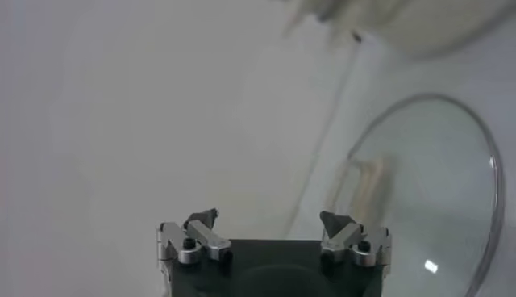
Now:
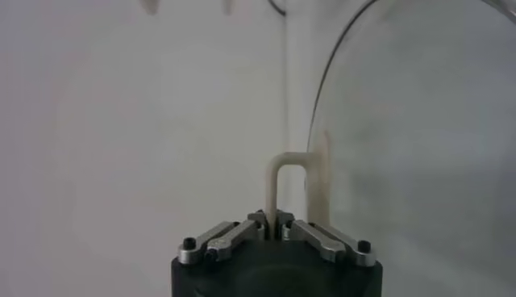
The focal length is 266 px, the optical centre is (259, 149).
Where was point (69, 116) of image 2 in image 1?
[160, 64]
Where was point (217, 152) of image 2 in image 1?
[260, 131]
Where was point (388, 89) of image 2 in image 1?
[404, 136]
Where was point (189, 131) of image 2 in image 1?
[244, 107]
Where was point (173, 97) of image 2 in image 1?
[242, 76]
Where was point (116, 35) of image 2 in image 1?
[215, 13]
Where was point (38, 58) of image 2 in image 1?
[152, 11]
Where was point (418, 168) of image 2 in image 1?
[402, 190]
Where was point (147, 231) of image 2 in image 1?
[188, 170]
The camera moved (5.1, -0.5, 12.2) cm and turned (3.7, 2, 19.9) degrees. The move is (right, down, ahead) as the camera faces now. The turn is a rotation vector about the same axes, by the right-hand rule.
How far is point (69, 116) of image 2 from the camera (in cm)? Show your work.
Match in image 1: (160, 64)
Lens distortion: small
Corrected for the turn = (160, 64) rotated by (-3.7, -2, -19.9) degrees = (131, 121)
Shift in x = 131 - 69 = 62 px
Pixels from centre = 131 - 259 = -128 px
Depth = (focal length * move right - pixels from centre * move ahead) / shift = (266 * 5.1 - (-128) * 12.2) / 62 = (1356.6 - (-1561.6)) / 62 = 2918.2 / 62 = 47.1 cm
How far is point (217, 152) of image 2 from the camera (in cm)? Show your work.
Match in image 1: (260, 131)
Lens distortion: small
Corrected for the turn = (260, 131) rotated by (-3.7, -2, -19.9) degrees = (248, 150)
Shift in x = 248 - 217 = 31 px
Pixels from centre = 248 - 259 = -11 px
Depth = (focal length * move right - pixels from centre * move ahead) / shift = (266 * 5.1 - (-11) * 12.2) / 31 = (1356.6 - (-134.2)) / 31 = 1490.8 / 31 = 48.1 cm
